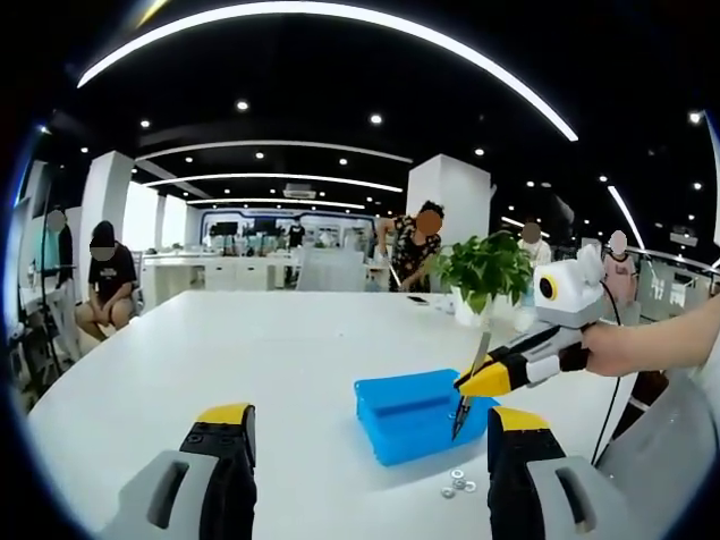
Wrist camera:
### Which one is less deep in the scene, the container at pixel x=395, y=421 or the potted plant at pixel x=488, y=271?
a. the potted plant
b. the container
b

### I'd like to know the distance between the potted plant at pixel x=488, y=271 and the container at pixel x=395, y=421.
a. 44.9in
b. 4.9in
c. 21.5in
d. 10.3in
c

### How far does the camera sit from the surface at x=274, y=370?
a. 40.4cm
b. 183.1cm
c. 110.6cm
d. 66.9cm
a

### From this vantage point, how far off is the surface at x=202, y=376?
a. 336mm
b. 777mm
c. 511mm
a

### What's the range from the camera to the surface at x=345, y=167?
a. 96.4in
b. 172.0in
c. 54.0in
b

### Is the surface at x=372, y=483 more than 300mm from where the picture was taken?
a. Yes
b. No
b

